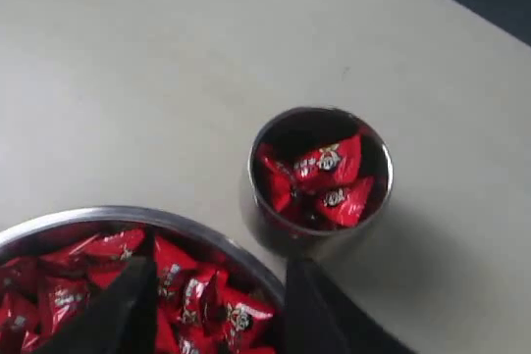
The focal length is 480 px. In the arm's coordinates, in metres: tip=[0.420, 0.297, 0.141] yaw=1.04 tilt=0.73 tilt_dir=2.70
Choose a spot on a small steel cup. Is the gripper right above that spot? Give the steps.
Small steel cup: at (300, 129)
Where the gripper would land: (236, 322)
Gap right in the image ≈ 0.033 m
Gap up in the image ≈ 0.091 m
Image right, in the arm's axes = (cos(yaw), sin(yaw)) = (cos(1.04), sin(1.04)) = (0.506, 0.862)
Image up, in the arm's axes = (-sin(yaw), cos(yaw)) = (-0.862, 0.506)
Move = gap right × image right + gap up × image up = 0.033 × (0.506, 0.862) + 0.091 × (-0.862, 0.506) = (-0.062, 0.074) m
New position = tip + move = (0.420, 0.297) + (-0.062, 0.074) = (0.358, 0.371) m
Distance to move = √((-0.062)² + 0.074²) = 0.097 m
Lined up (within 0.02 m)? 0.097 ≥ 0.02, so no
